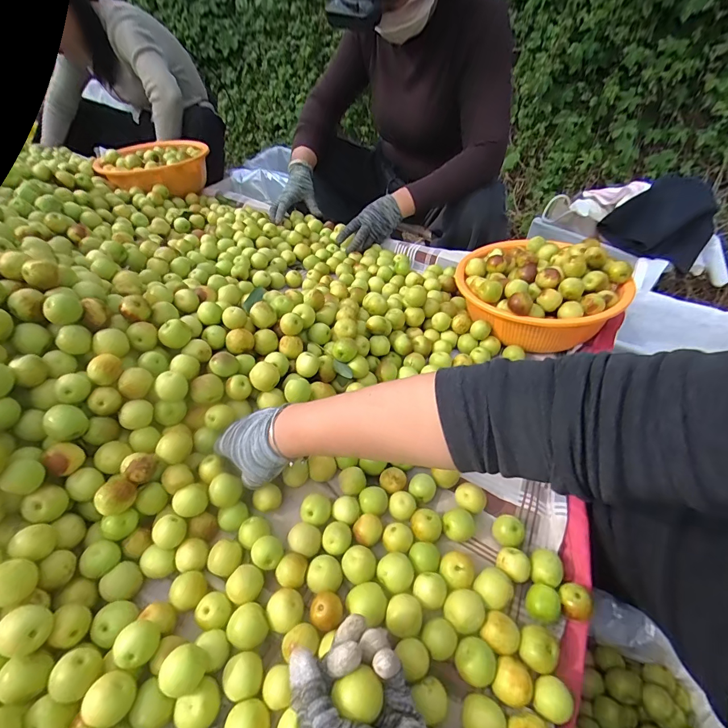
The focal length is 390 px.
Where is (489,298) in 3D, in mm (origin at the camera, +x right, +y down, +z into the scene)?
(193, -100, 591)

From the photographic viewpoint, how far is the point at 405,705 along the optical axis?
27.3cm

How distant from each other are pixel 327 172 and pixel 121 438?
37.02 inches

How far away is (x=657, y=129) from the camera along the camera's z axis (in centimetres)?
165.9

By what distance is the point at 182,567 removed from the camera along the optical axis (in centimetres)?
37.0

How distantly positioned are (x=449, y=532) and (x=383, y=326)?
11.82 inches

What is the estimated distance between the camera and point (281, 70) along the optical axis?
79.92 inches

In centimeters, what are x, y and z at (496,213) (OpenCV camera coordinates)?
(30.6, -34.7, 89.0)

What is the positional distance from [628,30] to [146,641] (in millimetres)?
2408

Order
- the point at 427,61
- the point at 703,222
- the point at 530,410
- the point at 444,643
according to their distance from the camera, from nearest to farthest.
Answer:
the point at 530,410
the point at 444,643
the point at 427,61
the point at 703,222

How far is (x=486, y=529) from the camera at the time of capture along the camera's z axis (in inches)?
16.75

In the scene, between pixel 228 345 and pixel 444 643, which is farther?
pixel 228 345

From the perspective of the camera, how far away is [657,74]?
1.57 m

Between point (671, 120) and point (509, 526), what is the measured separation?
2.08 meters

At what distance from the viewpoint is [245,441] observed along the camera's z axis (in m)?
0.38

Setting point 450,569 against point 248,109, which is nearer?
point 450,569

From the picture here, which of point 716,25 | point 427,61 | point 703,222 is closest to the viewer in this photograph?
point 427,61

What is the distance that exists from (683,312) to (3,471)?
1.37 m

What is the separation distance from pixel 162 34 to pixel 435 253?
1.12 meters

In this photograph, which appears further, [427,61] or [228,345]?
[427,61]

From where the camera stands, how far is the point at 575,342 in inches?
23.51

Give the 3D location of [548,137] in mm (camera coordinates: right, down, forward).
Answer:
(854, -1049, 1787)

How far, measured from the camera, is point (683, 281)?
129.9 cm
